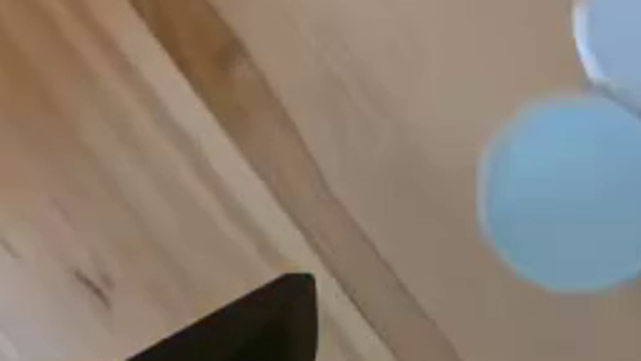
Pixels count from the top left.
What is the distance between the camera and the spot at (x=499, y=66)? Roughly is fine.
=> 0.17 meters.
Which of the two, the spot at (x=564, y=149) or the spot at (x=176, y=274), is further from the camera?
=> The spot at (x=176, y=274).
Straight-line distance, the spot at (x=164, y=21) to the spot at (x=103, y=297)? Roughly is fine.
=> 0.07 meters.
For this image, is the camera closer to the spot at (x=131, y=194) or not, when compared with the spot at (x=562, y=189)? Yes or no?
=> No.
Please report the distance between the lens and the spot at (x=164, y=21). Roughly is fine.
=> 0.20 meters.
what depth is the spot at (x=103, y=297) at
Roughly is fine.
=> 0.21 meters.
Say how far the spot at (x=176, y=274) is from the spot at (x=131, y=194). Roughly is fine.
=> 0.02 meters.
